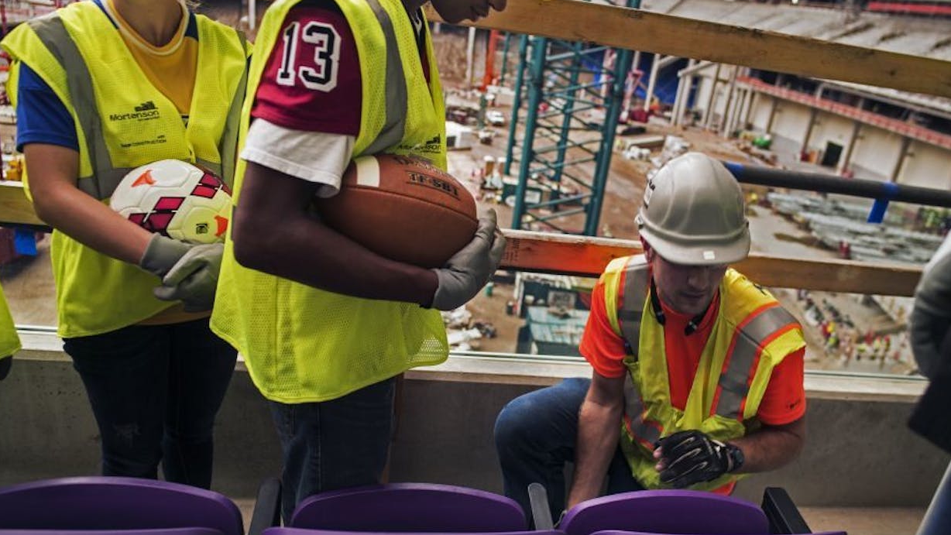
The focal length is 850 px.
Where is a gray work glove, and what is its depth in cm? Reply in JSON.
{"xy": [469, 265], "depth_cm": 135.9}
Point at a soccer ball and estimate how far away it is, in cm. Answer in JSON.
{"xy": [175, 201], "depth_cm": 153.7}
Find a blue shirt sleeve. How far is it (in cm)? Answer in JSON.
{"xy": [42, 114], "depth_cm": 145.1}
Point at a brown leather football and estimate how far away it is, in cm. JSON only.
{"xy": [401, 209], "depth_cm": 129.7}
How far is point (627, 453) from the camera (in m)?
1.916
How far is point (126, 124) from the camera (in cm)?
152.6
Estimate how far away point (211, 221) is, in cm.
157.1
